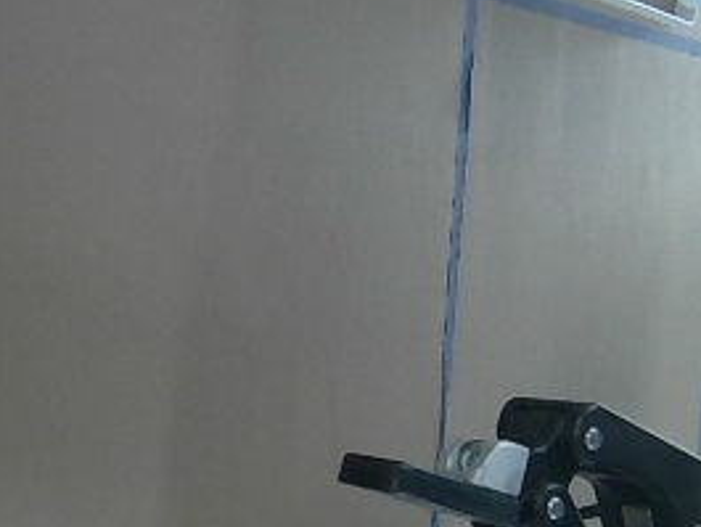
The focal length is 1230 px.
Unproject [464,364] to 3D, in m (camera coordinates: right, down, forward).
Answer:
(0.062, 0.056, 0.699)

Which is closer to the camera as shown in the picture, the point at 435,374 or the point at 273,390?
the point at 273,390

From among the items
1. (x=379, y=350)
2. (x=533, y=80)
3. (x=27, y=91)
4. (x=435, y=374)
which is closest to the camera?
(x=27, y=91)

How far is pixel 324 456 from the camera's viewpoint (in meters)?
0.59

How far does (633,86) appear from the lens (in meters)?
0.85

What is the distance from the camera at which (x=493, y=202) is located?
70.9cm

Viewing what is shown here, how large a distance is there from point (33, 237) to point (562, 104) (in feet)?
1.37

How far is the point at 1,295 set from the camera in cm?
42.3

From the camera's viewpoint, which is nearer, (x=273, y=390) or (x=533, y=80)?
(x=273, y=390)

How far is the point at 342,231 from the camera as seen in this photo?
23.30 inches

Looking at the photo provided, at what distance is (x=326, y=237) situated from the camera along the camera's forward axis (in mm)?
582

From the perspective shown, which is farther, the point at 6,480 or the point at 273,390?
the point at 273,390

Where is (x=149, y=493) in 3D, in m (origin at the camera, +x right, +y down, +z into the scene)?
(-0.081, 0.094, 0.493)

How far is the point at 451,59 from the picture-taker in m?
0.66

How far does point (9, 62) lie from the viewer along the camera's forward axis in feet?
1.38

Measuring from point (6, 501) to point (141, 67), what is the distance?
6.80 inches

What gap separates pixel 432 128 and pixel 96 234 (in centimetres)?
24.1

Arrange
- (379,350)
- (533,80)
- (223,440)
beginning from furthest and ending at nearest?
(533,80) > (379,350) > (223,440)

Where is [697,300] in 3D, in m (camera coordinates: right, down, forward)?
(0.258, 0.030, 0.982)

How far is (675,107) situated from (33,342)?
0.60 meters

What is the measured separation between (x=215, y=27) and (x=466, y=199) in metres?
0.22

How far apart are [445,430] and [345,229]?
0.501 ft

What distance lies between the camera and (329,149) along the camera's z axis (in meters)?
0.58
